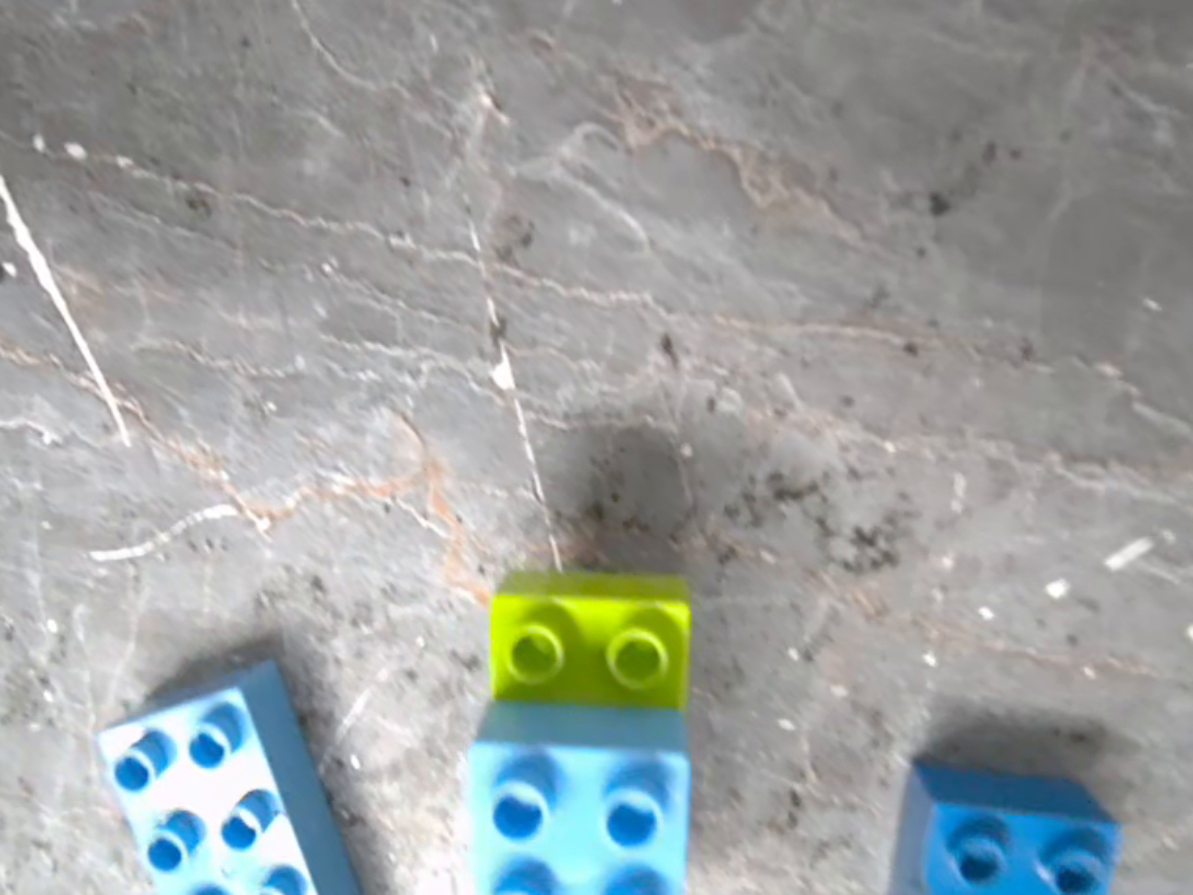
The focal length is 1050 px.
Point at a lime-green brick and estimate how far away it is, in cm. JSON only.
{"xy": [585, 637], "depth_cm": 16.5}
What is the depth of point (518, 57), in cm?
18.4
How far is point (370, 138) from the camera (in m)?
0.190
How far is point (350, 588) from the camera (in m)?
0.210
